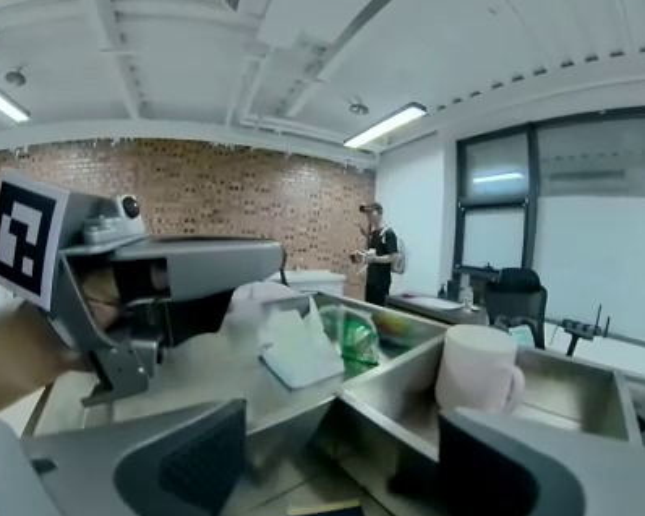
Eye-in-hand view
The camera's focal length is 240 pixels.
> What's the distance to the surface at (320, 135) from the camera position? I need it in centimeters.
325.2
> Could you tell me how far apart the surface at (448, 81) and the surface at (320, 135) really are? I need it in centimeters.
174.1
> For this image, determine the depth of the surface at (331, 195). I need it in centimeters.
377.8
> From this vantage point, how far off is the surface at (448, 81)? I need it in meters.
2.086
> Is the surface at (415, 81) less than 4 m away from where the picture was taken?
yes
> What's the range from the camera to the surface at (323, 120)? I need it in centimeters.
319.0
